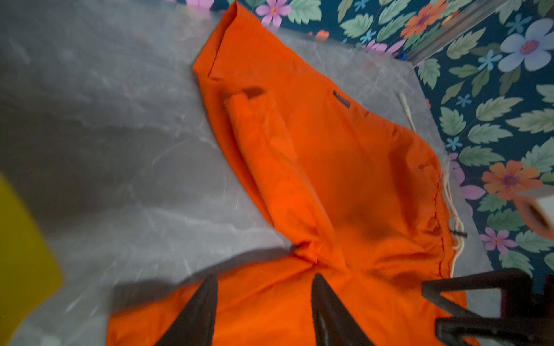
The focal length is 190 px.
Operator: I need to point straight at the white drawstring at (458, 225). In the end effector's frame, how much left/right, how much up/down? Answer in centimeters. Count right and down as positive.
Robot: (+36, +15)
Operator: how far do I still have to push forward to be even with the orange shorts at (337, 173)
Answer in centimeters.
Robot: 21
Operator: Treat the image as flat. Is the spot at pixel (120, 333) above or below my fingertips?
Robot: below
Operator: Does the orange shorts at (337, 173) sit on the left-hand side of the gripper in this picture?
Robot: no
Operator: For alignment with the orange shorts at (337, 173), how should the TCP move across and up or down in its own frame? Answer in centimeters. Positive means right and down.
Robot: (+12, +5)
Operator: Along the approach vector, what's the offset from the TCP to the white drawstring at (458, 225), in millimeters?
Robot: 215
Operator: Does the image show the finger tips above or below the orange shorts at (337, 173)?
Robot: below
